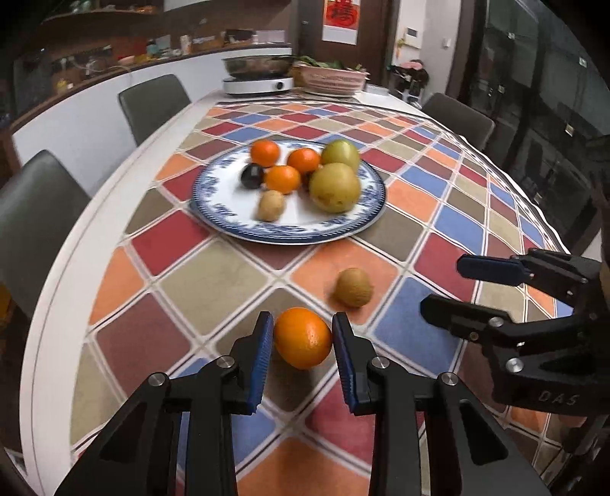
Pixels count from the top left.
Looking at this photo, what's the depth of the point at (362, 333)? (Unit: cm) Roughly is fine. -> Looks like 15 centimeters.
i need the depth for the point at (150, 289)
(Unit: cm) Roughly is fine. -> The depth is 16 centimeters.
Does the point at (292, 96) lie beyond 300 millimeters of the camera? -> Yes.
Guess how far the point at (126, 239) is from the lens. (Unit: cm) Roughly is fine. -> 20 centimeters from the camera.
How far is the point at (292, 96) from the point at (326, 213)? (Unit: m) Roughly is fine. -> My estimate is 0.63 meters.
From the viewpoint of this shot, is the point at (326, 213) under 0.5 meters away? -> Yes.
